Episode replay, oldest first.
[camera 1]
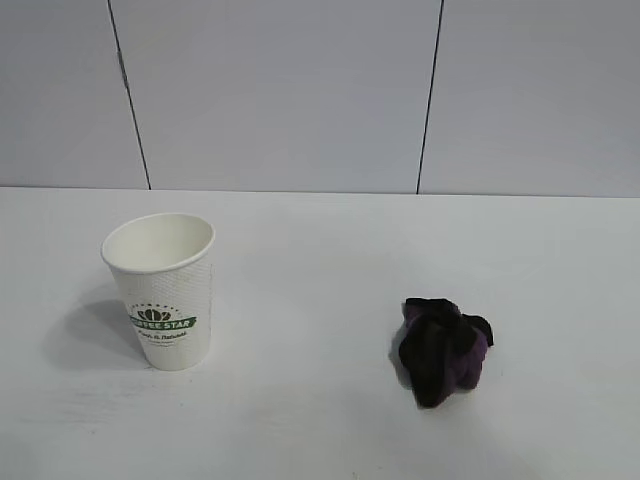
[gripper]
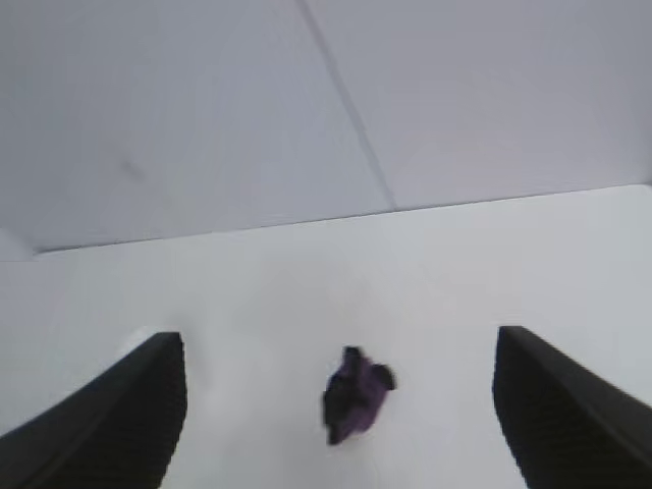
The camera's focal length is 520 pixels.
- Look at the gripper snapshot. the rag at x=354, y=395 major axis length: 10.6 cm.
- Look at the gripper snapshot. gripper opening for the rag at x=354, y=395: 7.0 cm.
